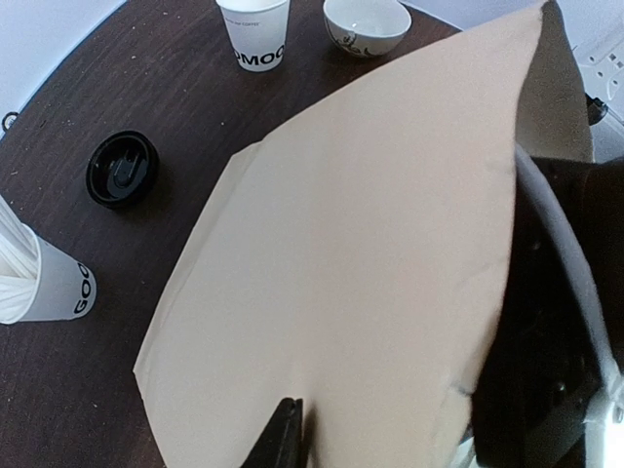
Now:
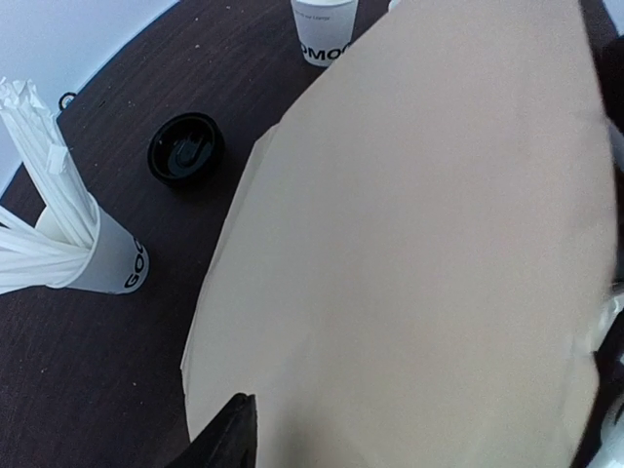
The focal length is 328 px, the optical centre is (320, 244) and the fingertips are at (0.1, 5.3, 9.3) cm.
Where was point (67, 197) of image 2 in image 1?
[5, 236]
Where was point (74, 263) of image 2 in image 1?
[23, 297]
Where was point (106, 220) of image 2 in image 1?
[48, 251]
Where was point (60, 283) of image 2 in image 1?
[13, 318]
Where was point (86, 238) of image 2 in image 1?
[32, 269]
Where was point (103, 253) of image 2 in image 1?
[49, 283]
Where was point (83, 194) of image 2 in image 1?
[20, 231]
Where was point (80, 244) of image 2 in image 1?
[28, 275]
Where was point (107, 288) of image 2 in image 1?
[58, 315]
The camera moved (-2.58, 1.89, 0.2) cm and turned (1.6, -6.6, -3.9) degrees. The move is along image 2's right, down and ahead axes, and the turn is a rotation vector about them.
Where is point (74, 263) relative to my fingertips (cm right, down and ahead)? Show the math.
Match in image 1: (23, 297)
Lens distortion: too large to triangulate
Depth by eye ≈ 21.4 cm
Right of the camera ≈ -19.9 cm
Down from the camera ≈ 1.6 cm
Offset = (right, down, depth) − fingertips = (-19.9, 1.6, 21.4) − (0.1, 5.3, 9.3) = (-20.0, -3.7, 12.1) cm
Would the fingertips close on that exact spot? no
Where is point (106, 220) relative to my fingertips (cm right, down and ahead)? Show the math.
Match in image 1: (48, 251)
Lens distortion: too large to triangulate
Depth by eye ≈ 23.8 cm
Right of the camera ≈ -18.1 cm
Down from the camera ≈ -2.0 cm
Offset = (right, down, depth) − fingertips = (-18.1, -2.0, 23.8) − (0.1, 5.3, 9.3) = (-18.2, -7.3, 14.5) cm
Would the fingertips close on that exact spot? no
